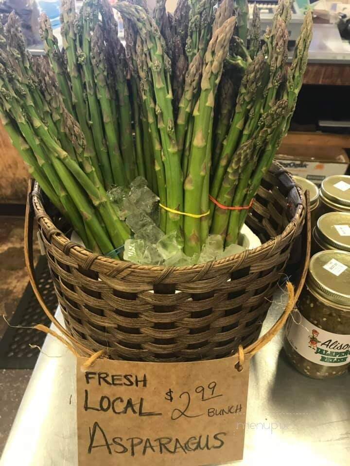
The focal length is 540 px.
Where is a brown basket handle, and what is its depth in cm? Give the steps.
Pixel: (88, 352)
Opposite edges: (28, 269), (298, 296)
Size in the image = √((298 − 28)² + (296 − 269)²) = 271 px
True size ≈ 27.2 cm
Distance = focal length × true size ÷ size in the image = 540 × 27.2 ÷ 271 = 54.2 cm
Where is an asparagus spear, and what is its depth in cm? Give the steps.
Pixel: (203, 133)
Opposite edges: (185, 252), (226, 21)
Size in the image = √((226 − 185)² + (252 − 21)²) = 235 px
True size ≈ 23.3 cm
Distance = focal length × true size ÷ size in the image = 540 × 23.3 ÷ 235 = 53.5 cm
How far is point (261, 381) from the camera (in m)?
0.62
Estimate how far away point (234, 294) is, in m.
0.50
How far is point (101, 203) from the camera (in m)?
0.56
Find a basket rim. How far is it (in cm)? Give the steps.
Pixel: (163, 268)
Opposite edges: (52, 241), (295, 231)
Size in the image = √((295 − 52)² + (241 − 231)²) = 243 px
True size ≈ 21.2 cm
Distance = focal length × true size ÷ size in the image = 540 × 21.2 ÷ 243 = 47.1 cm
